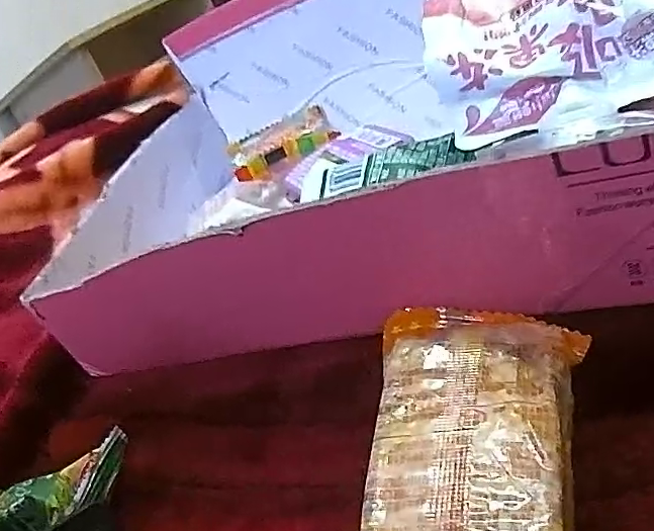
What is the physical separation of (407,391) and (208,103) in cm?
25.9

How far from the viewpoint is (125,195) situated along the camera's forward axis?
294 mm

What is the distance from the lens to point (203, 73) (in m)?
0.329

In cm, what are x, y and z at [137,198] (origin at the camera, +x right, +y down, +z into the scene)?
(-9.4, -3.6, 30.0)

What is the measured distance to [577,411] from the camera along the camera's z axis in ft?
0.430

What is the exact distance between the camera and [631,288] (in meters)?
0.134

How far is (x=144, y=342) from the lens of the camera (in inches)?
8.51

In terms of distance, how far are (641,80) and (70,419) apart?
23.5 centimetres

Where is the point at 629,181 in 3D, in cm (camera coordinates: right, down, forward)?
(6.0, -1.9, 11.7)

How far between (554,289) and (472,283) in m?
0.020

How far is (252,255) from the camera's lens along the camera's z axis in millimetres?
165

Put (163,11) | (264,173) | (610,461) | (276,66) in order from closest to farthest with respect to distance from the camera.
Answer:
(610,461), (264,173), (276,66), (163,11)

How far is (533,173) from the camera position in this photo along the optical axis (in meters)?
0.123

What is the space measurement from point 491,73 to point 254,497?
130 millimetres

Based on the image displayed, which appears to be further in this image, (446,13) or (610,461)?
(446,13)

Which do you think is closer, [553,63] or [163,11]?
[553,63]

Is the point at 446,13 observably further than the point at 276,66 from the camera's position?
No

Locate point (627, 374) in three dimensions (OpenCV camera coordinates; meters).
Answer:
(0.069, 0.024, 0.130)

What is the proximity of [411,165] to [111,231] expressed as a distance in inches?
6.59

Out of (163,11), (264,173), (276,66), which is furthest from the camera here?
(163,11)

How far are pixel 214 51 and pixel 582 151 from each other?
0.248 metres

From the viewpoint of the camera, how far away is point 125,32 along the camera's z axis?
5.066 feet

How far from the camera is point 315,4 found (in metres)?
0.285
